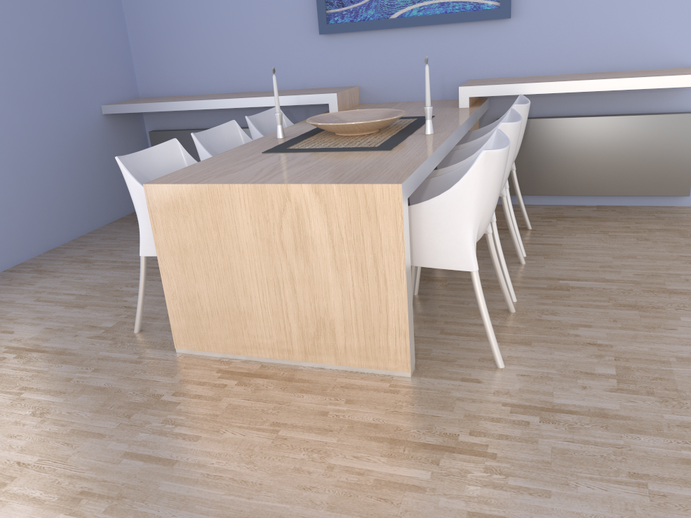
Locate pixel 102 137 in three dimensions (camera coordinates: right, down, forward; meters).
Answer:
(-1.78, -0.89, 4.54)

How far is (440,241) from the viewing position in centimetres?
220

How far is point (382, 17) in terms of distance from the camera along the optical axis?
405cm

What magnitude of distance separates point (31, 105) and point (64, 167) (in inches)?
17.7

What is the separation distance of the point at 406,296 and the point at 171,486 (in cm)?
96

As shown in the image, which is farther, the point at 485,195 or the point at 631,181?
the point at 631,181

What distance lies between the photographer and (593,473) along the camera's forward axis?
1.71 meters

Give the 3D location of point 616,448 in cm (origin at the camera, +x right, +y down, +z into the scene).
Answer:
(79, 55, 180)

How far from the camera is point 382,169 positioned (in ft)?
7.37

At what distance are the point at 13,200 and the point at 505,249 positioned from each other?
2.97 meters

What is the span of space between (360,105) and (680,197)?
2135 millimetres

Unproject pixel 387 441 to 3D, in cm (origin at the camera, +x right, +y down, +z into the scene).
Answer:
(13, 56, 192)

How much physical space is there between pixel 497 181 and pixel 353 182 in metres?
0.52

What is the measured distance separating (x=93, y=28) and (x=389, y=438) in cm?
384

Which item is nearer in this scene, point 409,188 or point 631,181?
point 409,188

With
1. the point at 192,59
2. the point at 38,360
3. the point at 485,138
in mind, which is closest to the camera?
the point at 38,360

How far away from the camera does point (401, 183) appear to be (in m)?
2.02

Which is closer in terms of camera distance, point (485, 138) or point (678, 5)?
point (485, 138)

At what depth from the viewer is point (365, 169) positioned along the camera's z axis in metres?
2.27

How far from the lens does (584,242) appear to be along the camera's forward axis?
3440mm

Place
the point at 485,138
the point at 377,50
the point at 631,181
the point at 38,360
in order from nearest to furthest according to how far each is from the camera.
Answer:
the point at 38,360 → the point at 485,138 → the point at 631,181 → the point at 377,50

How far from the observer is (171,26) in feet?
15.2

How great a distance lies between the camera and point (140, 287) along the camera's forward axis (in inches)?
107
